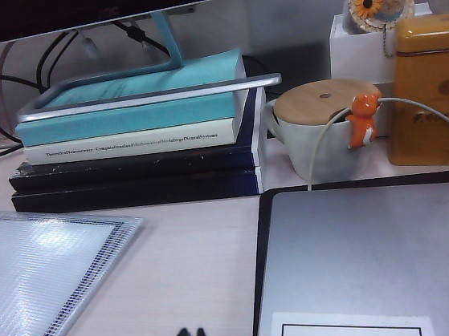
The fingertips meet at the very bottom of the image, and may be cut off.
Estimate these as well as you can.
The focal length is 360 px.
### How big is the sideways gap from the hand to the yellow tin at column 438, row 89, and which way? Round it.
Right: 19 cm

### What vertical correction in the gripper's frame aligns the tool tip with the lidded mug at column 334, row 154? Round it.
Down: 7 cm

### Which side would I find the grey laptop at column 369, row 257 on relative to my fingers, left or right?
Right

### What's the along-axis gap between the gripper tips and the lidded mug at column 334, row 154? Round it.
26 cm

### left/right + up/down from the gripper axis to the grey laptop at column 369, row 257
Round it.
Right: 10 cm and down: 9 cm

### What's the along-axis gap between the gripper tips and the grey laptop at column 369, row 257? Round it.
13 cm

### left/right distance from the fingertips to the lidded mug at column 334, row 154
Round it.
Right: 10 cm

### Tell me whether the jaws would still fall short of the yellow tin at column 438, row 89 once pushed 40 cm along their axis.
No

